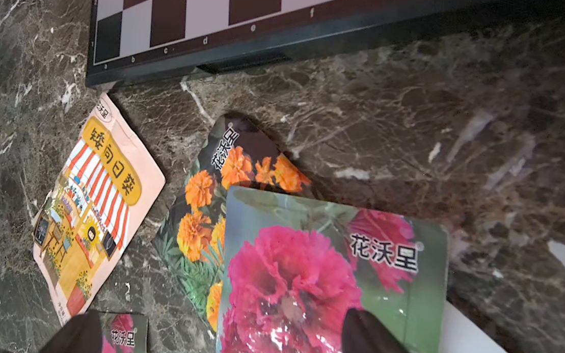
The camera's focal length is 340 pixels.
Question: Camera-to-surface at (145, 170) range?
[A] 883 mm
[B] 1693 mm
[C] 460 mm
[D] 240 mm
Answer: D

Question: Which has the larger depth value, the surface at (368, 131) or the surface at (219, 220)?
[A] the surface at (219, 220)
[B] the surface at (368, 131)
Answer: A

Question: How far into the scene is the surface at (158, 39), counting from the camera?
[A] 695 mm
[B] 199 mm
[C] 1297 mm
[D] 372 mm
Answer: B

Question: i need the depth for the surface at (186, 188)
[A] 71 mm
[B] 125 mm
[C] 221 mm
Answer: C

